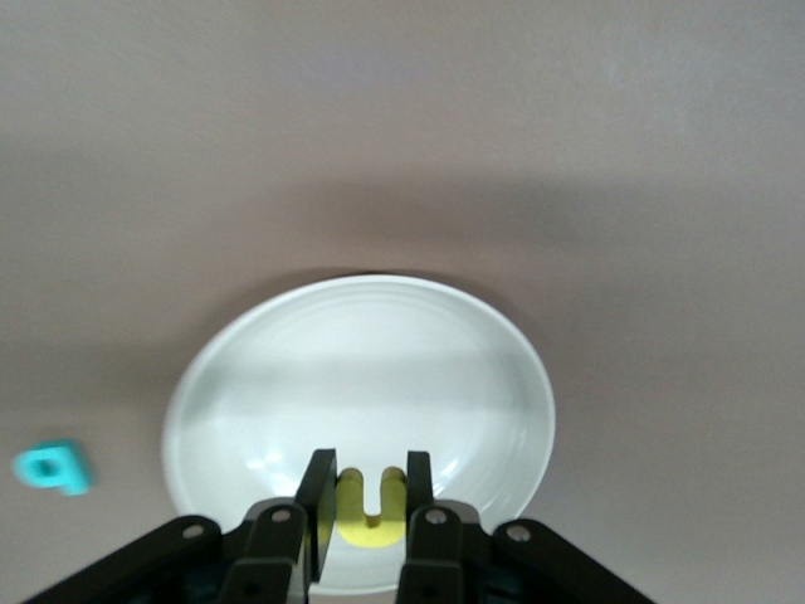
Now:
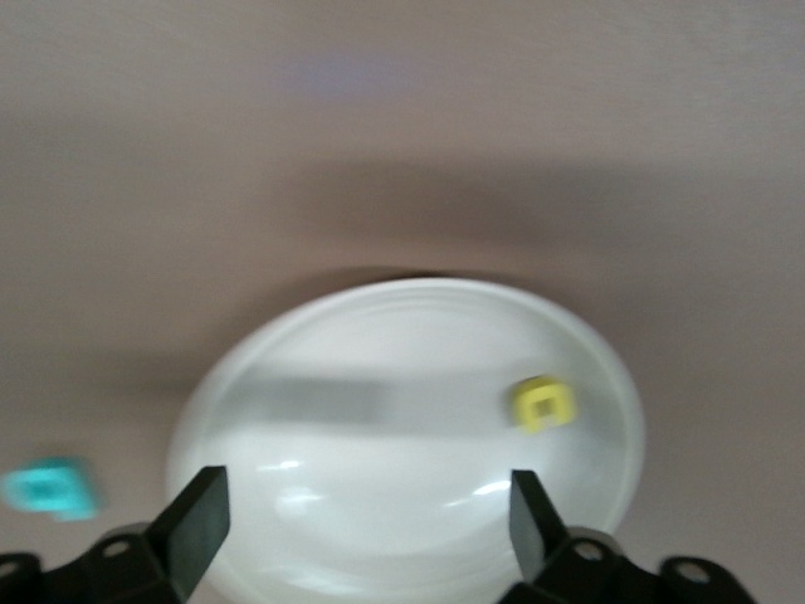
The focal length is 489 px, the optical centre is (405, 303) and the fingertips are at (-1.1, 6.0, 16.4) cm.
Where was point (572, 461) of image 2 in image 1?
[501, 443]
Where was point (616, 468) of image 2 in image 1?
[535, 449]
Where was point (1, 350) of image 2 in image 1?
[8, 345]
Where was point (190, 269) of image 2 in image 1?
[174, 272]
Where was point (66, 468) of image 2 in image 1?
[66, 448]
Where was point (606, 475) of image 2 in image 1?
[528, 454]
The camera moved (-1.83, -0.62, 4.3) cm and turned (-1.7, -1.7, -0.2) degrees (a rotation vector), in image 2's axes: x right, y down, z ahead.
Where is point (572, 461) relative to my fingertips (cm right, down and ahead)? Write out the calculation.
In image 1: (501, 443)
Lens distortion: small
Without the rotation = (501, 443) rotated by (1.7, 1.7, 0.2) degrees = (515, 429)
Shift in x = 515 - 572 = -57 px
Pixels from centre = 515 - 405 = 110 px
Depth = (focal length * move right - pixels from centre * move ahead) / shift = (489 * (-1.83) - 110 * 4.3) / (-57) = (-894.87 - 473) / (-57) = -1367.87 / (-57) = 24.0 cm
Right of the camera = (x - centre x) * depth / focal length = (572 - 405) * 24.0 / 489 = 8.2 cm
Down from the camera = (y - centre y) * depth / focal length = (461 - 303) * 24.0 / 489 = 7.8 cm
Offset = (right, down, depth) - fingertips = (8.2, 7.8, 24.0) - (-1.1, 6.0, 16.4) = (9.3, 1.8, 7.6) cm
Would the fingertips close on that exact spot? no
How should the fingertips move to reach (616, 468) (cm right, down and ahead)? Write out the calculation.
In image 1: (535, 449)
Lens distortion: small
Without the rotation = (535, 449) rotated by (1.7, 1.7, 0.2) degrees = (549, 435)
Shift in x = 549 - 616 = -67 px
Pixels from centre = 549 - 405 = 144 px
Depth = (focal length * move right - pixels from centre * move ahead) / shift = (489 * (-1.83) - 144 * 4.3) / (-67) = (-894.87 - 619.2) / (-67) = -1514.07 / (-67) = 22.6 cm
Right of the camera = (x - centre x) * depth / focal length = (616 - 405) * 22.6 / 489 = 9.8 cm
Down from the camera = (y - centre y) * depth / focal length = (468 - 303) * 22.6 / 489 = 7.6 cm
Offset = (right, down, depth) - fingertips = (9.8, 7.6, 22.6) - (-1.1, 6.0, 16.4) = (10.9, 1.6, 6.2) cm
Would the fingertips close on that exact spot? no
